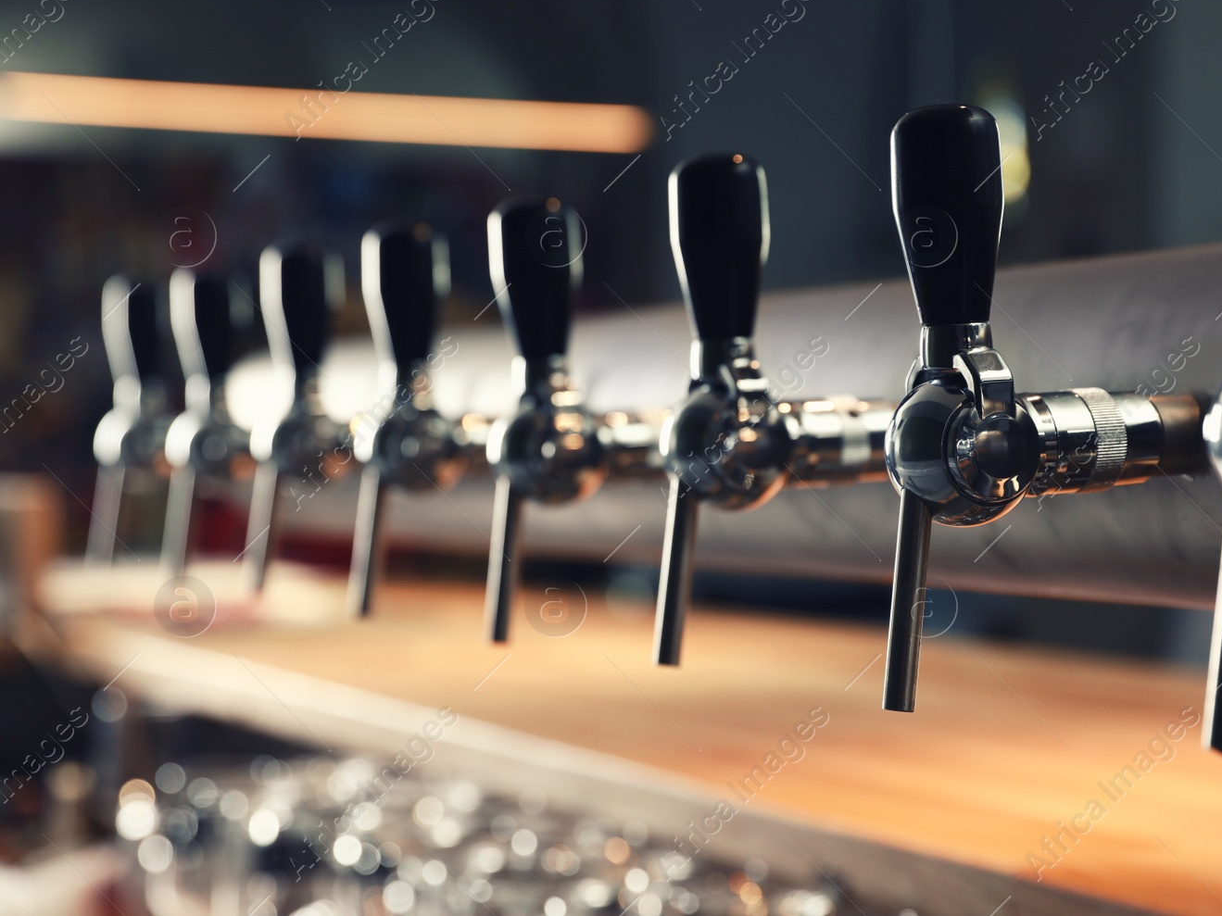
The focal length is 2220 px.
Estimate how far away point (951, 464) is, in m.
0.79
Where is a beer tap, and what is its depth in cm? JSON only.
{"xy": [976, 390], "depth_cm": 80.8}
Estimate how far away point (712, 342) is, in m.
0.99
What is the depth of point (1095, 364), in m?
0.94
